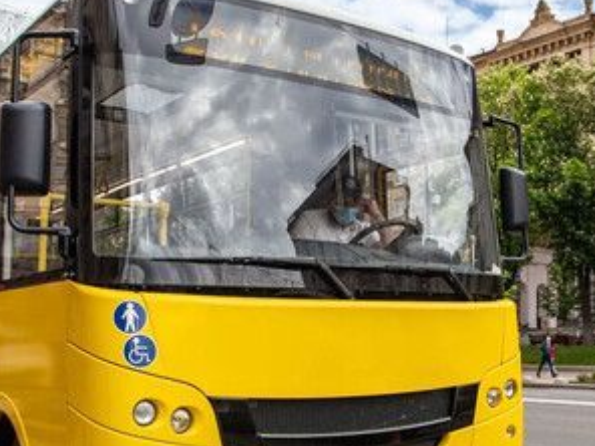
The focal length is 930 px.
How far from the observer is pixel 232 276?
456cm

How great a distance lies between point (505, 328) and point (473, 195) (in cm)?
85

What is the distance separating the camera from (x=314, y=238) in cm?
487

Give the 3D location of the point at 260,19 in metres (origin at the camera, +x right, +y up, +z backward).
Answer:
(-0.20, 1.10, -5.19)

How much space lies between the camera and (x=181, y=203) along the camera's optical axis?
4601mm

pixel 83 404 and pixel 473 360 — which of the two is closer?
pixel 83 404

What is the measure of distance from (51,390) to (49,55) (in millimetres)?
1803

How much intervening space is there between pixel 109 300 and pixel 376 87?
208cm

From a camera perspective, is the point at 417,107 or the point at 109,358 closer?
the point at 109,358

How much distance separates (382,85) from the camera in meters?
5.51

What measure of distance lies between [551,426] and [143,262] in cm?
1065

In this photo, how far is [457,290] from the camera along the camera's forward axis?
5.29 meters

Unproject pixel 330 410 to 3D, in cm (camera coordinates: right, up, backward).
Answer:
(17, -95, -469)

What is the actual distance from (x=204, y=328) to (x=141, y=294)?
12.8 inches

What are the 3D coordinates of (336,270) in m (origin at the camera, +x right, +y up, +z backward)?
(0.20, -0.24, -4.82)

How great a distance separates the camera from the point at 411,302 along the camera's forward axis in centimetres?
504

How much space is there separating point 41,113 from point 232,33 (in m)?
1.10

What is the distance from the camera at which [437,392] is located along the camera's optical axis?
5.11m

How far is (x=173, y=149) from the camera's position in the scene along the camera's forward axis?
15.4 feet

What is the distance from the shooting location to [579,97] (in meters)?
42.0

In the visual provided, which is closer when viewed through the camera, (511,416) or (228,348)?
(228,348)
